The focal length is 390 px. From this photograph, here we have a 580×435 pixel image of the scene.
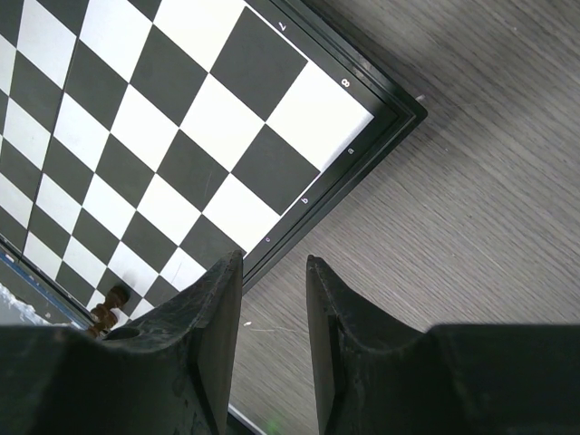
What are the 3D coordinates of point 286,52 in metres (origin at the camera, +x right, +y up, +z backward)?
(-0.001, 0.070, -0.166)

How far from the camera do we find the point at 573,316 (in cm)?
19.4

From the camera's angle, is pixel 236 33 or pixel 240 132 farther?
pixel 240 132

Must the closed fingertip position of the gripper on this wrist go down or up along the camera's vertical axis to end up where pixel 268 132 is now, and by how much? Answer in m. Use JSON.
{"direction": "up", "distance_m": 0.058}

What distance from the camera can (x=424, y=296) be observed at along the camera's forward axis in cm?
22.2

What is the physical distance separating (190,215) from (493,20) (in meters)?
0.175

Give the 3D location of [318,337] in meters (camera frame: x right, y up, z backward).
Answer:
(0.007, -0.029, -0.095)

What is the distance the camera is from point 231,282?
0.117m

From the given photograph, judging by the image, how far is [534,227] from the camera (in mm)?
182

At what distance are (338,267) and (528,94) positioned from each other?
12.9 cm

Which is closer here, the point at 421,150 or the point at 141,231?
the point at 421,150

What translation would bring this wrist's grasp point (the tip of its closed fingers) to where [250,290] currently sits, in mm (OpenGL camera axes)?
(-20, -33, -122)

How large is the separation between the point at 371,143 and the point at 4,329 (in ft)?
0.511

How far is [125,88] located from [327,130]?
0.113 meters

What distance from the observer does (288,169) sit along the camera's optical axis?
0.192m

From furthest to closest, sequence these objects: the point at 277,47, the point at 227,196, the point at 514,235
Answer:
the point at 227,196 > the point at 514,235 > the point at 277,47

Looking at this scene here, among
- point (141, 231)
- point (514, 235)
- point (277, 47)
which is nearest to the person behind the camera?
point (277, 47)

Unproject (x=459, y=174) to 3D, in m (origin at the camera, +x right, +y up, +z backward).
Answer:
(0.079, 0.020, -0.184)

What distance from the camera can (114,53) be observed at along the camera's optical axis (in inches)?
7.80

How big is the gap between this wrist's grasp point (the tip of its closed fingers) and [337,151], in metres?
0.062

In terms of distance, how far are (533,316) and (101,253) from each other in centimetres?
27.6

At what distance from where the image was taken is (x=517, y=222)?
18.4 centimetres

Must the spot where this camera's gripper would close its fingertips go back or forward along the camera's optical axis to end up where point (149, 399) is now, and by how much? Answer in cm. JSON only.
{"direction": "back", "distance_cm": 9.6}

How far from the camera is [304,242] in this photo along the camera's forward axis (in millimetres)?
235

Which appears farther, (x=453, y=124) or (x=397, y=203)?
(x=397, y=203)

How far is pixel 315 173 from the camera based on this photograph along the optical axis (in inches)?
7.41

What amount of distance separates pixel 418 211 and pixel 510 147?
0.050 meters
